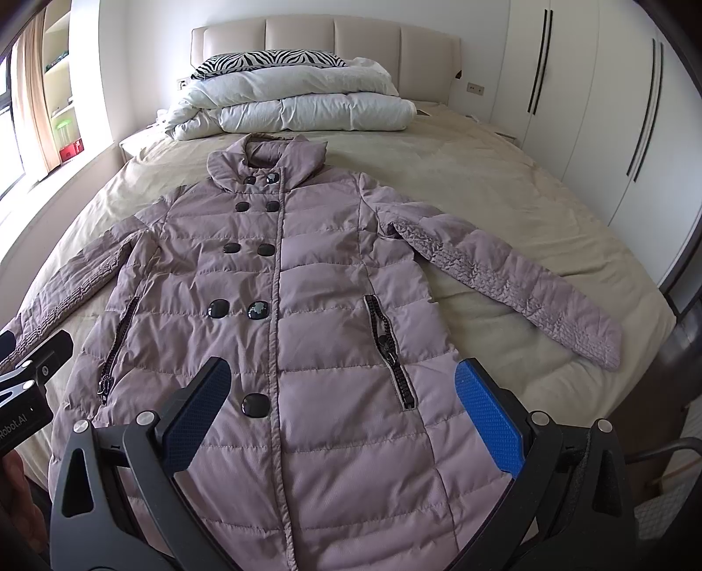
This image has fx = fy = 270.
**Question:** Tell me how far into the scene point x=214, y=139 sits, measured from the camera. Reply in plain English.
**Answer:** The depth of point x=214, y=139 is 77.3 centimeters.

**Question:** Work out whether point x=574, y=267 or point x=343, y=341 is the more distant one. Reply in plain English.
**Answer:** From the camera's viewpoint, the farther of point x=574, y=267 and point x=343, y=341 is point x=574, y=267.

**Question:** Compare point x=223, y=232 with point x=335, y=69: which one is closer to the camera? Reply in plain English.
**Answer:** Of point x=223, y=232 and point x=335, y=69, nearest the camera position is point x=223, y=232.

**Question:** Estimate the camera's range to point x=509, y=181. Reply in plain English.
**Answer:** From the viewpoint of this photo, point x=509, y=181 is 64.5 centimeters away.

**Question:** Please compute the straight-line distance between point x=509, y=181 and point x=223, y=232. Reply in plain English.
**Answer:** The actual distance between point x=509, y=181 and point x=223, y=232 is close to 75.1 centimeters.

